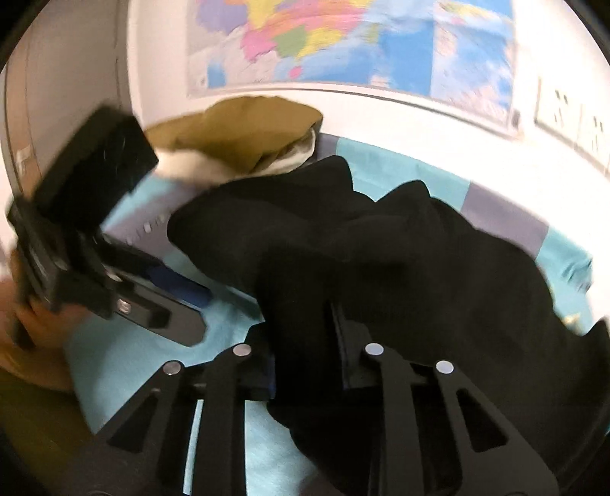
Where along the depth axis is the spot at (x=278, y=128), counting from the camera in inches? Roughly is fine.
roughly 12 inches

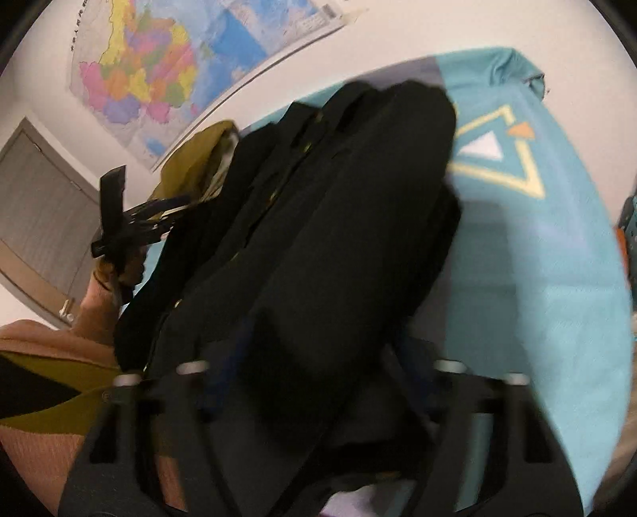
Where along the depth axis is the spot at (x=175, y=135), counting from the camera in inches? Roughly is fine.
roughly 23 inches

